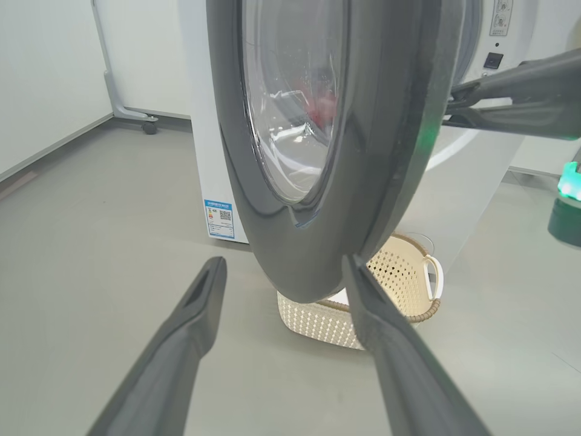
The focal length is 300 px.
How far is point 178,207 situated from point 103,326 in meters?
0.372

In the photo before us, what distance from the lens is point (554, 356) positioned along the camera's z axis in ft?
1.786

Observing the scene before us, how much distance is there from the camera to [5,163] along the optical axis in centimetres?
77.5

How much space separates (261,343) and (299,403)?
11.5 cm

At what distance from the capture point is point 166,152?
1051mm

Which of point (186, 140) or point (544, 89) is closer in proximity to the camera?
point (544, 89)

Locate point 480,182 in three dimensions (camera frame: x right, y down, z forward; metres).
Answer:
(0.327, -0.061, 0.521)

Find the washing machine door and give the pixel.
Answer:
(279, 261)

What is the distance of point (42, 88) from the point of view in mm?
837

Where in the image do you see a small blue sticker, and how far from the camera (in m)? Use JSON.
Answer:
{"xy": [218, 219], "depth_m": 0.672}

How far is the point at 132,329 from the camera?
49.6cm

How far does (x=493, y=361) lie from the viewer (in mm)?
525

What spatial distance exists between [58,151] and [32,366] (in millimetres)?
824

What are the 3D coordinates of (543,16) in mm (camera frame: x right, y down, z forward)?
(326, -259, 382)

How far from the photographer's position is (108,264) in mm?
607

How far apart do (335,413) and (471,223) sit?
16.44 inches

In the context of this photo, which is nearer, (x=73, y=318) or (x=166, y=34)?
(x=73, y=318)

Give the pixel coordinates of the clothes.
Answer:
(324, 109)

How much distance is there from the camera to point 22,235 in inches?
25.36

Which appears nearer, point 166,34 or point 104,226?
point 104,226
